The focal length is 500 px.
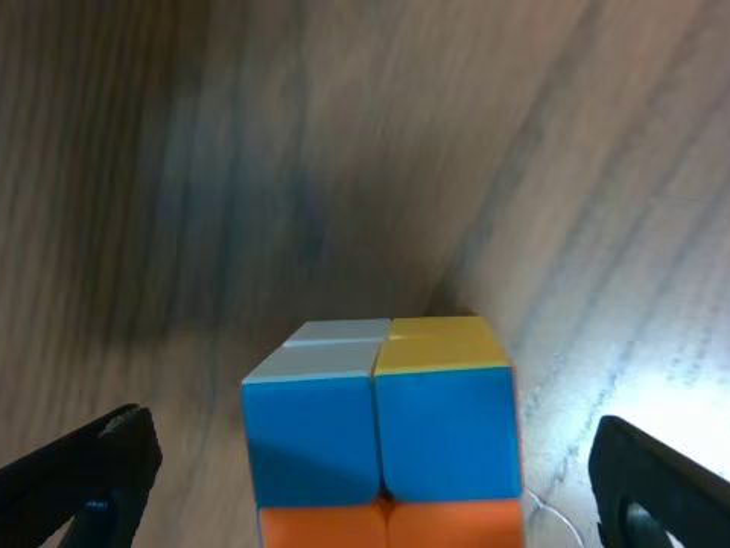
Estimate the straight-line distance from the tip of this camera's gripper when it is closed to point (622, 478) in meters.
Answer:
0.04

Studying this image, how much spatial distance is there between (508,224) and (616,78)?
45 mm

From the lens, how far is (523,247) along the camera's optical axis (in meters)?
0.13

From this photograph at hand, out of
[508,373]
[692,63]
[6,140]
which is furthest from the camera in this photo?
[6,140]

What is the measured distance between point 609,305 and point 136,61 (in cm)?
14.5

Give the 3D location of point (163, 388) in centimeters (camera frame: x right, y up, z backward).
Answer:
(-6.0, -3.4, -14.6)

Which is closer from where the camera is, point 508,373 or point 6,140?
point 508,373

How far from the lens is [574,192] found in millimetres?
127

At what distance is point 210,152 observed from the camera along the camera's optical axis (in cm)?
13.7

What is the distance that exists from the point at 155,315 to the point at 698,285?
148mm

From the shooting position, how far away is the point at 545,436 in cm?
13.4

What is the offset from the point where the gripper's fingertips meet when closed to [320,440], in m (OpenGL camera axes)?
(-0.008, 0.005, 0.007)

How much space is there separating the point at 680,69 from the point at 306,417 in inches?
4.80

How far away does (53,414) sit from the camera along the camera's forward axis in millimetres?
151

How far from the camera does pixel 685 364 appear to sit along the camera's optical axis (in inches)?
5.04

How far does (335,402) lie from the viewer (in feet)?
0.28

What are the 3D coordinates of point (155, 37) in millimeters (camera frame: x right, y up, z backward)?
(-58, 66, -136)

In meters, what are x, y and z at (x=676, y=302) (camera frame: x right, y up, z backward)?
(0.081, -0.007, -0.127)

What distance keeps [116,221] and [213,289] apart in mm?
35

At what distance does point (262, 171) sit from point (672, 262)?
11.1 centimetres

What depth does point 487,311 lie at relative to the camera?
13.3 cm

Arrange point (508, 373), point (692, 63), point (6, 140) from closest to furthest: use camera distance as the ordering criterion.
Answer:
point (508, 373), point (692, 63), point (6, 140)

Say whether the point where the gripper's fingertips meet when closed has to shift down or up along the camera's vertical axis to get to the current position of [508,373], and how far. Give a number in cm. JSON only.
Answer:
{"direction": "up", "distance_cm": 1.8}

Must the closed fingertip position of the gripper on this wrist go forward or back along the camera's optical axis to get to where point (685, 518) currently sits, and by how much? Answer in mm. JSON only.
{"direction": "back", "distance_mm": 27}

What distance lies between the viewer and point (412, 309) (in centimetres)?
13.5

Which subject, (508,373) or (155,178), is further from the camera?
(155,178)

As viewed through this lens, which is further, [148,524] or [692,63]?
[148,524]
